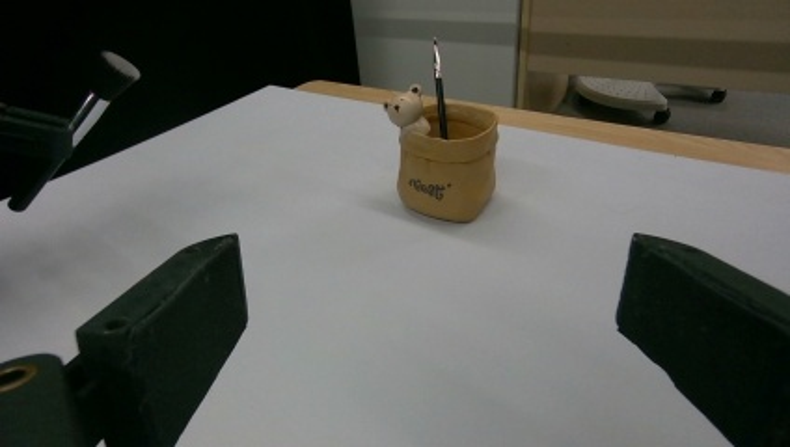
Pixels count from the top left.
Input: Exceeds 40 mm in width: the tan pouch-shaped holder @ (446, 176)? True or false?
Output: true
